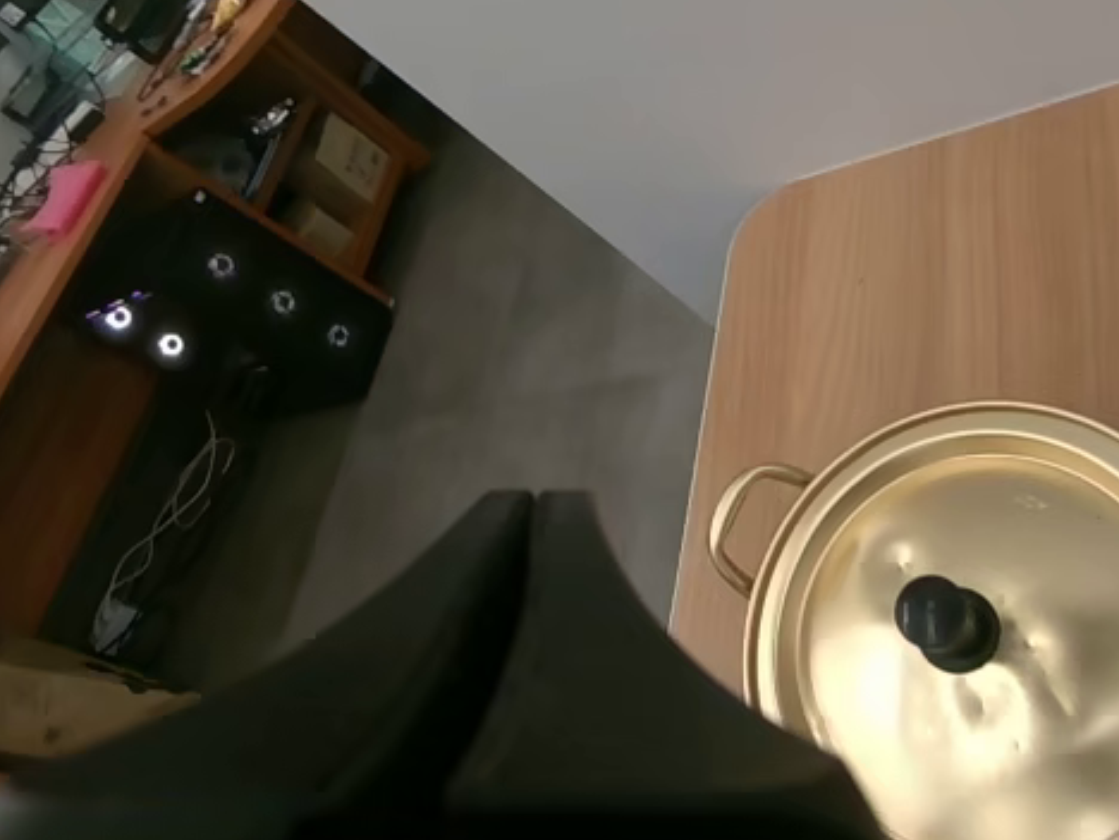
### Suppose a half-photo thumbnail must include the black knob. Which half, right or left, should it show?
Right

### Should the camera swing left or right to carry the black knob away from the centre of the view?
Left

